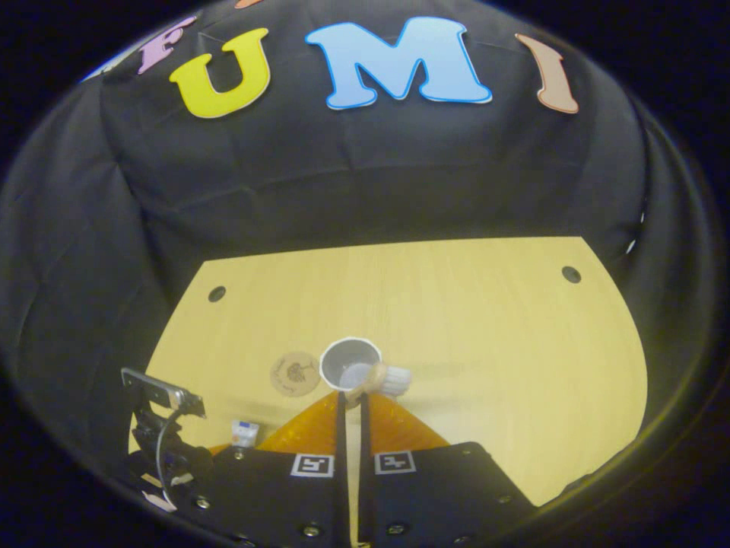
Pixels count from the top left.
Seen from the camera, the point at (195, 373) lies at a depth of 35cm.
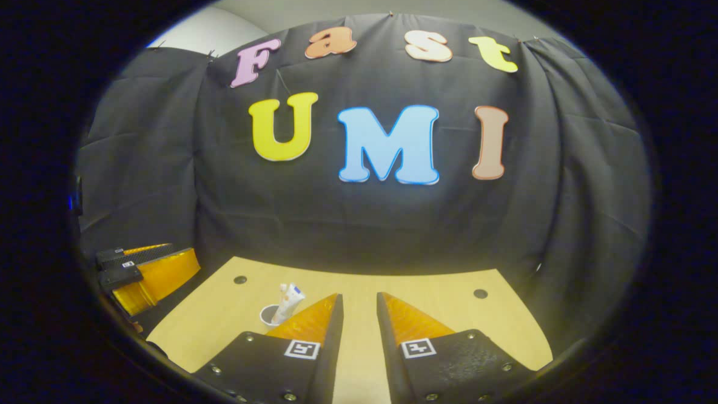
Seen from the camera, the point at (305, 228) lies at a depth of 72cm.
